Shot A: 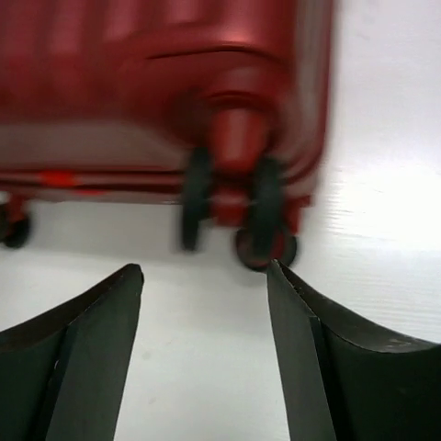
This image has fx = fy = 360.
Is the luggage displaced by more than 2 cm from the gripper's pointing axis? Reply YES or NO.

YES

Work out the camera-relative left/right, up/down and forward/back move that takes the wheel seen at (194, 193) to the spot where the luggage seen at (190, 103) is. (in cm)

left 0.3, up 4.2, forward 0.5

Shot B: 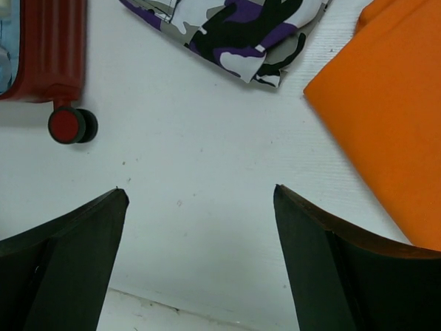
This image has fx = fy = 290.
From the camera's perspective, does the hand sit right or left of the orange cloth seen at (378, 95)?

left

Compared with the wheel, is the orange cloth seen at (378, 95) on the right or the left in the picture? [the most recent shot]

right

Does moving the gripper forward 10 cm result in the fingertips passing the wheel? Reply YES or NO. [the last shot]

NO

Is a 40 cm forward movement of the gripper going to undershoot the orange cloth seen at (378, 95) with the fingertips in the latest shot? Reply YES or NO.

NO

